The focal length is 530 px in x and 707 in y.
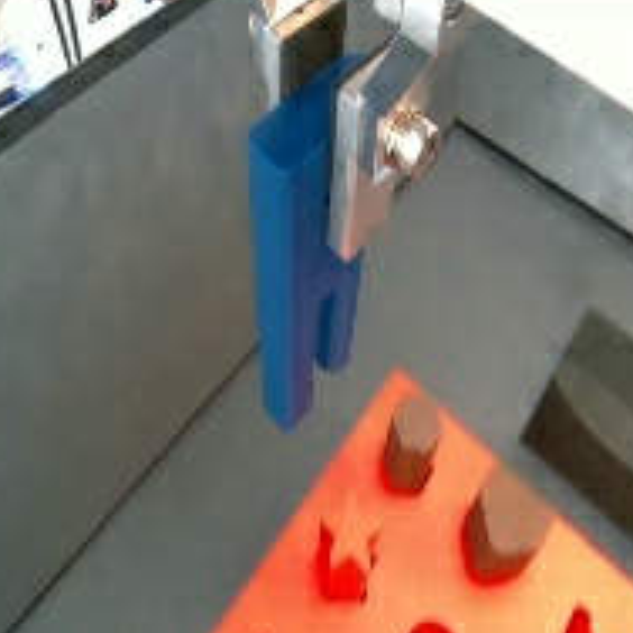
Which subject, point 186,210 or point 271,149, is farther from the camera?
point 186,210

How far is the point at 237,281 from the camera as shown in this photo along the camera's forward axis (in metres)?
0.46

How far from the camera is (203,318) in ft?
1.45

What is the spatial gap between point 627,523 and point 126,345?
0.40 m

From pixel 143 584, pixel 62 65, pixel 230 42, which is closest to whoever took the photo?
pixel 143 584

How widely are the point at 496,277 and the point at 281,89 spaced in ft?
1.42

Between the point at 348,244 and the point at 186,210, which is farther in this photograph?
the point at 186,210

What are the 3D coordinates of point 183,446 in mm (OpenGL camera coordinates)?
(-111, -81, -435)

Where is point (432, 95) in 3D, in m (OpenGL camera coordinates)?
(0.130, 0.186, -0.595)

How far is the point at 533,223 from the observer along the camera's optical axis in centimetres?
55.7

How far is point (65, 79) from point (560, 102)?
48.5 centimetres

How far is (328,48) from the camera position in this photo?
0.14 m

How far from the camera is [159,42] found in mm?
412

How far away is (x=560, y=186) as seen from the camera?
570 mm

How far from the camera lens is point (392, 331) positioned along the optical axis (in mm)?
492

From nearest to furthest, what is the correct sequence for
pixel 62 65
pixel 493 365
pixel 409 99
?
pixel 409 99 < pixel 493 365 < pixel 62 65

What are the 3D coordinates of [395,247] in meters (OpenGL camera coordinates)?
(0.080, 0.053, -0.538)

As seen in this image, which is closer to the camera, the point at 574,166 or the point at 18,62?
the point at 574,166

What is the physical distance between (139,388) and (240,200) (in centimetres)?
14.8

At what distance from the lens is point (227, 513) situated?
1.349ft

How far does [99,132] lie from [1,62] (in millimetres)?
347

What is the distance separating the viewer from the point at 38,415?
1.213ft

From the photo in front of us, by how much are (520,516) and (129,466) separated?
0.930ft
